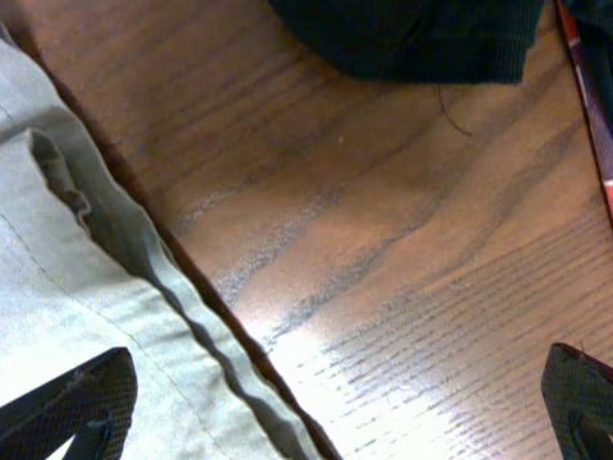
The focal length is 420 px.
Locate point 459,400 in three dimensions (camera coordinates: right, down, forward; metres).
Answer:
(0.057, 0.064, 0.150)

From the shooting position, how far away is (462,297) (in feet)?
0.47

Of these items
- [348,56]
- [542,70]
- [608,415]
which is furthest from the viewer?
[542,70]

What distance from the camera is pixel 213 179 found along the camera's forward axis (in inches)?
5.43

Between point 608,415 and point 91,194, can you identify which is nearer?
point 608,415

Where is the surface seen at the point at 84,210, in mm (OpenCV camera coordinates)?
(-71, -6, 137)

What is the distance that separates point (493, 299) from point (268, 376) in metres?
0.09

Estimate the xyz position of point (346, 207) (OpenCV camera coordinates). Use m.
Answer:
(0.014, -0.008, 0.139)

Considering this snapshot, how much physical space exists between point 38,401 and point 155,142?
85 millimetres

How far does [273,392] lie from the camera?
148 millimetres

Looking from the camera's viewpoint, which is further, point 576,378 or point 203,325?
point 203,325

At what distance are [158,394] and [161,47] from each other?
0.12 metres

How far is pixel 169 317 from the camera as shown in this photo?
14.4cm

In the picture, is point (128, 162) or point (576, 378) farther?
point (128, 162)

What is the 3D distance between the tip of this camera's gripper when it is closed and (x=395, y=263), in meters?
0.06

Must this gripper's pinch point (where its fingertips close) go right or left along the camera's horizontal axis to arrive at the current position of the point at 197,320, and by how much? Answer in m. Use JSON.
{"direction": "left", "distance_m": 0.044}

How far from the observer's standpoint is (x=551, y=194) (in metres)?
0.14

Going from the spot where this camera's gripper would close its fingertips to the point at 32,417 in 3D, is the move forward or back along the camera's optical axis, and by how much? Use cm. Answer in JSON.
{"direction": "back", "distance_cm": 2.5}

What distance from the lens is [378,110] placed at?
134 millimetres

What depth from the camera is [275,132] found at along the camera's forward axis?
13.5 centimetres

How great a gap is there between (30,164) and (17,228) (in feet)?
0.08

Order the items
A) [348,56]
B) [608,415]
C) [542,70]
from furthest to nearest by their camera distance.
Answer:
[542,70] → [348,56] → [608,415]

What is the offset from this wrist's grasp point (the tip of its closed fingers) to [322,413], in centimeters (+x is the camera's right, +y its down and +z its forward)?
(-0.1, 3.2, 5.6)

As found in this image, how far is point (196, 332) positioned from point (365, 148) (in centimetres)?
8.5

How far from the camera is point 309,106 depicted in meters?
0.13

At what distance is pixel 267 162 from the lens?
0.14 metres

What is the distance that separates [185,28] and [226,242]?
0.07 meters
